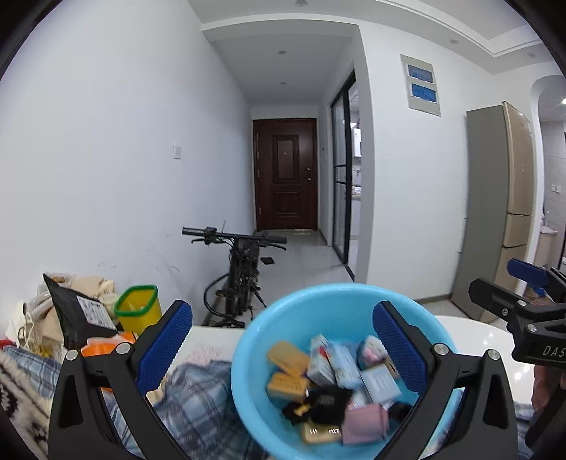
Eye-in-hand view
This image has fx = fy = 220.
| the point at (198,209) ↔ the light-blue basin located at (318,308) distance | 137.9 cm |
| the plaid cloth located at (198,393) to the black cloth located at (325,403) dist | 16.2 cm |
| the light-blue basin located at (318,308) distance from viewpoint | 34.9 cm |
